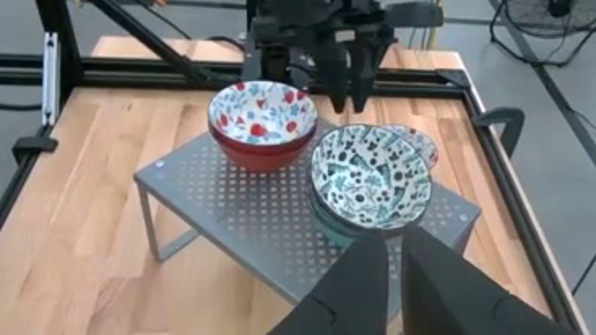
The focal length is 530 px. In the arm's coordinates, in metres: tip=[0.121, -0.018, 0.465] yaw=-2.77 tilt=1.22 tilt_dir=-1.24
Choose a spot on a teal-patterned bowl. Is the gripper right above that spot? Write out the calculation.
Teal-patterned bowl: at (371, 171)
Going straight down, the gripper lands: below the picture
Offset right in the picture ~ 0.041 m
Offset up in the picture ~ 0.305 m
Picture right, in the arm's axes = (cos(yaw), sin(yaw)) = (cos(-2.77), sin(-2.77)) = (-0.932, -0.363)
Picture up, in the arm's axes = (-sin(yaw), cos(yaw)) = (0.363, -0.932)
Move = offset right * picture right + offset up * picture up = 0.041 * (-0.932, -0.363) + 0.305 * (0.363, -0.932) = (0.073, -0.299) m
New position = tip + move = (0.121, -0.018) + (0.073, -0.299) = (0.194, -0.317) m
Distance to move = sqrt(0.073**2 + (-0.299)**2) = 0.308 m
Lined up (within 0.02 m)? 0.308 >= 0.02, so no
